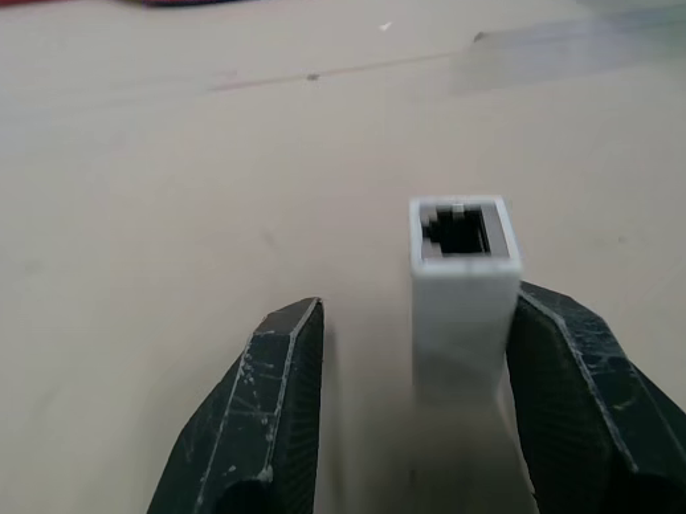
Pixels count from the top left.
**I want to know how far the surface at (468, 468) is from the camera.
a) 1.9 centimeters b) 9.0 centimeters c) 4.2 centimeters d) 0.9 centimeters**
b)

**Where along the depth axis is the white coupler at (466, 293), counting from the camera?
a) 12.8 centimeters b) 19.9 centimeters c) 8.2 centimeters d) 31.0 centimeters**
c)

**closer to camera: the surface at (256, 416) or the surface at (391, 392)?
a) the surface at (256, 416) b) the surface at (391, 392)**
a)

